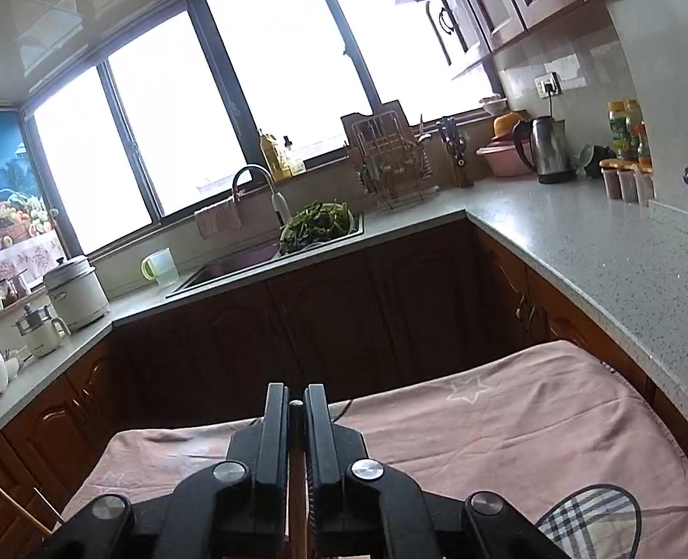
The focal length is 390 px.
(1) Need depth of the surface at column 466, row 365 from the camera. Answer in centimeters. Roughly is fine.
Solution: 135 centimeters
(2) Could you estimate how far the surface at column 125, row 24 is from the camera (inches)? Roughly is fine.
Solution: 63 inches
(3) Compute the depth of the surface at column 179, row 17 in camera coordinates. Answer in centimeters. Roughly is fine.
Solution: 166 centimeters
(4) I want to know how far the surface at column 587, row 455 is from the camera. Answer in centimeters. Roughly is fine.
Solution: 31 centimeters
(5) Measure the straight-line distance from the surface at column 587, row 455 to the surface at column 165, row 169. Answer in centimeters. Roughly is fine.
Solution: 220 centimeters
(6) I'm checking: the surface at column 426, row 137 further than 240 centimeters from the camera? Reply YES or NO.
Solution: NO
